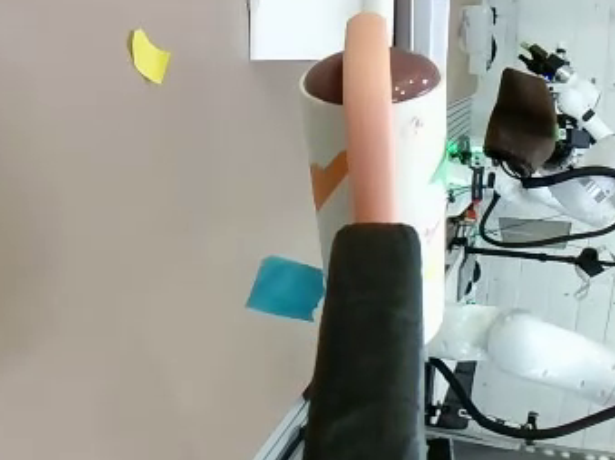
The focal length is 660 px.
1. Which of the two, the black-sleeved handle at x=363, y=393 or the spot at pixel x=608, y=196, is further from the camera? Reply in plain English.
Between the black-sleeved handle at x=363, y=393 and the spot at pixel x=608, y=196, the more distant from the lens is the spot at pixel x=608, y=196.
2. By what amount is the spot at pixel x=164, y=450 deeper than the spot at pixel x=24, y=270? Reply in plain English.
Depth-wise, the spot at pixel x=164, y=450 exceeds the spot at pixel x=24, y=270 by 12.9 centimetres.
3. Which has the larger depth value, the spot at pixel x=249, y=143 or the white mug at x=414, y=176? Reply in plain English.
In terms of distance to the camera, between the spot at pixel x=249, y=143 and the white mug at x=414, y=176 the larger belongs to the spot at pixel x=249, y=143.
4. From the camera, how far is the spot at pixel x=577, y=339? Reply in plain English.
The spot at pixel x=577, y=339 is at a depth of 110.4 centimetres.
5. For the spot at pixel x=590, y=297 and the spot at pixel x=383, y=294, which is farther from the camera? Reply in plain English.
When the spot at pixel x=590, y=297 and the spot at pixel x=383, y=294 are compared by camera distance, the farther is the spot at pixel x=590, y=297.
